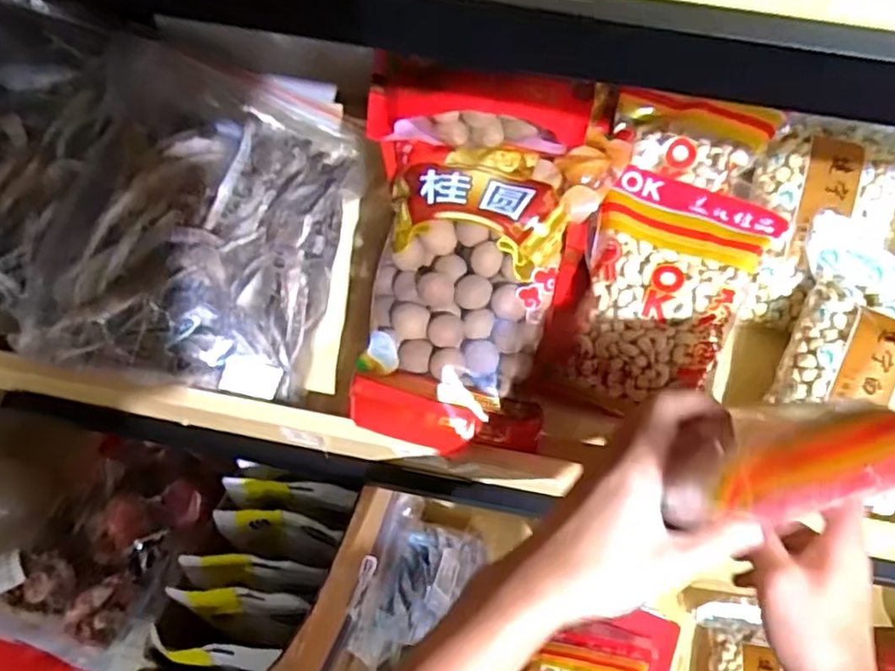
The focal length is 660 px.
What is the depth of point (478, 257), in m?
0.48
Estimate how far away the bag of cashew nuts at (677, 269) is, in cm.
55.1
